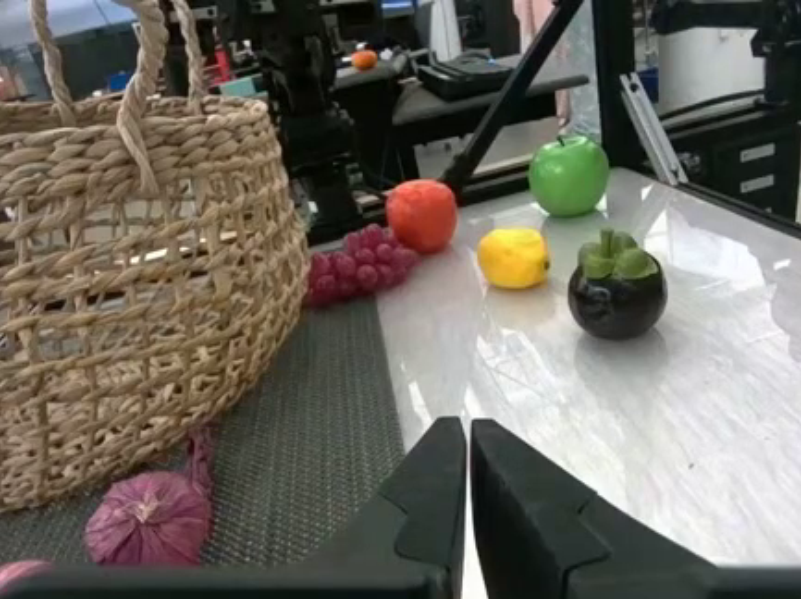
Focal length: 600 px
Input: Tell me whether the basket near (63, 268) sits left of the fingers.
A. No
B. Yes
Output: B
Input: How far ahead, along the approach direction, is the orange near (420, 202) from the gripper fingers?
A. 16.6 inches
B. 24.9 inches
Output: A
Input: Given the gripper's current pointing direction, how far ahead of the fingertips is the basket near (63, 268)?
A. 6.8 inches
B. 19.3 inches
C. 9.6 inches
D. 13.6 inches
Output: A
